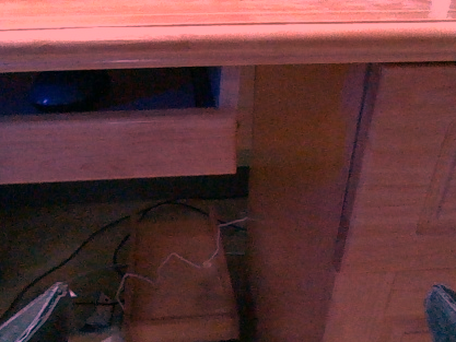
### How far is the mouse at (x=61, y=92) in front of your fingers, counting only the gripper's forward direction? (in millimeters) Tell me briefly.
That'd be 238 millimetres.

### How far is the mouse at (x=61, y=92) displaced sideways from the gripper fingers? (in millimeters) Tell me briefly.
116 millimetres to the left.

